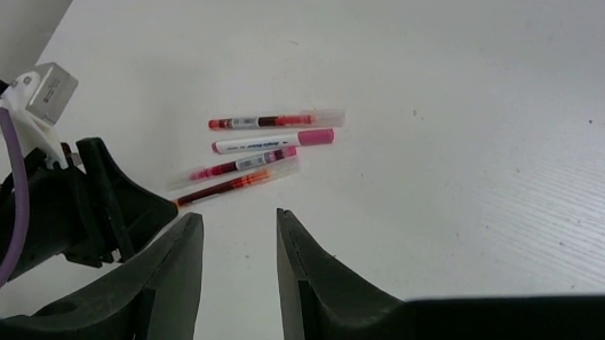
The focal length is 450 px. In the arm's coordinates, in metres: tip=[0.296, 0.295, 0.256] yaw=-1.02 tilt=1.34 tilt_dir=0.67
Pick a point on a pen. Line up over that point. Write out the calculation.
Pen: pixel (259, 159)
Where the gripper would land: (387, 305)
Error right in the image ≈ -0.098 m
Error up in the image ≈ 0.137 m
Image right, in the arm's axes = (cos(yaw), sin(yaw)) = (cos(-1.02), sin(-1.02)) = (0.523, -0.852)
Image up, in the arm's axes = (-sin(yaw), cos(yaw)) = (0.852, 0.523)
Move = error right × image right + error up × image up = -0.098 × (0.523, -0.852) + 0.137 × (0.852, 0.523) = (0.065, 0.155) m
Goal = tip + move = (0.296, 0.295) + (0.065, 0.155) = (0.361, 0.450) m
Distance to move = √(0.065² + 0.155²) = 0.168 m
Lined up before the move (within 0.02 m)? 0.168 ≥ 0.02, so no
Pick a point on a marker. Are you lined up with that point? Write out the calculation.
Marker: pixel (325, 135)
Where the gripper would land: (387, 305)
Error right in the image ≈ -0.032 m
Error up in the image ≈ 0.144 m
Image right, in the arm's axes = (cos(yaw), sin(yaw)) = (cos(-1.02), sin(-1.02)) = (0.523, -0.852)
Image up, in the arm's axes = (-sin(yaw), cos(yaw)) = (0.852, 0.523)
Move = error right × image right + error up × image up = -0.032 × (0.523, -0.852) + 0.144 × (0.852, 0.523) = (0.106, 0.103) m
Goal = tip + move = (0.296, 0.295) + (0.106, 0.103) = (0.402, 0.398) m
Distance to move = √(0.106² + 0.103²) = 0.148 m
Lined up (within 0.02 m)? 0.148 ≥ 0.02, so no
